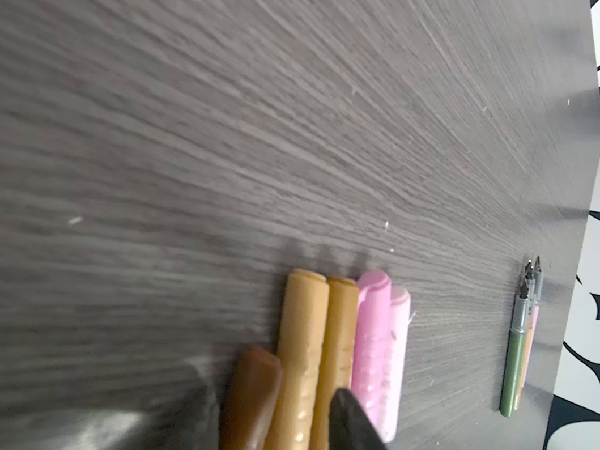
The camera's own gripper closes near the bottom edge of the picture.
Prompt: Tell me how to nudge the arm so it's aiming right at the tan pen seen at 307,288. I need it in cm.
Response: 1.2 cm to the right and 1.8 cm up

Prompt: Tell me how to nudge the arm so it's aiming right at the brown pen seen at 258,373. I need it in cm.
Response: 0.2 cm to the left and 0.5 cm up

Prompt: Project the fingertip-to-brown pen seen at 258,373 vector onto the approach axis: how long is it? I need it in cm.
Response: 0.8 cm

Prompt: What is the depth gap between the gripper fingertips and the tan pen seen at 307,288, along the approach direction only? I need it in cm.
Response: 2.4 cm

